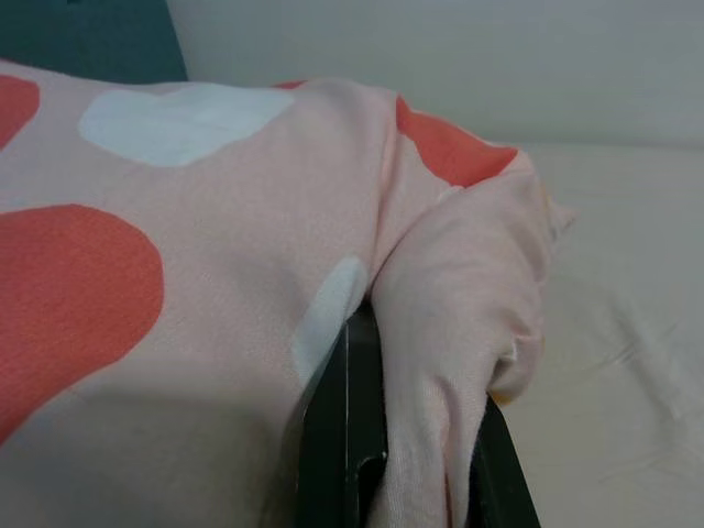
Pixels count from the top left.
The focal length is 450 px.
Q: In the actual world, pixel x=273, y=430 is how far from pixel x=198, y=89? In cm, please.
A: 9.7 cm.
Q: Tell me the distance from the camera to pixel x=452, y=240. In cm, please.
A: 10.1 cm.
Q: Let me check the distance from pixel x=452, y=240 to pixel x=413, y=369. In cm, please.
A: 3.9 cm.
Q: distance from camera to pixel x=198, y=89? In cm, please.
A: 12.6 cm.
Q: Does pixel x=645, y=457 appear closer to the camera than pixel x=323, y=283 in this picture? Return a boolean.
A: False
Q: Compute the depth of pixel x=273, y=430 in camera coordinates. In cm, please.
A: 7.7 cm.
Q: Tell me the distance from the camera to pixel x=449, y=182. In cm, please.
A: 12.8 cm.
